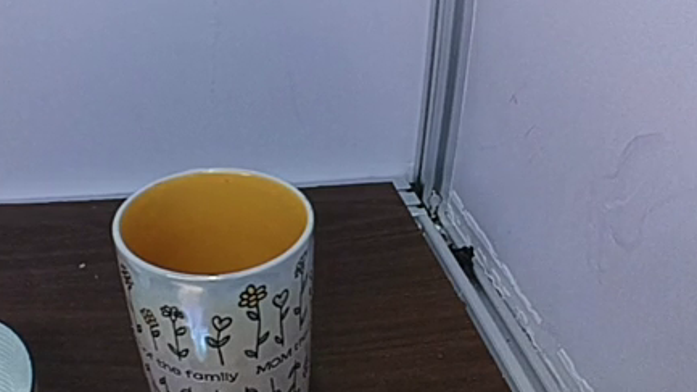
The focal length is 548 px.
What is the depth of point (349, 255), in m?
0.41
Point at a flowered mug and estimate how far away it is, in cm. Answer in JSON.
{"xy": [218, 304], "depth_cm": 20.3}
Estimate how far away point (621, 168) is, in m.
0.29
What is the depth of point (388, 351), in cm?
32.4
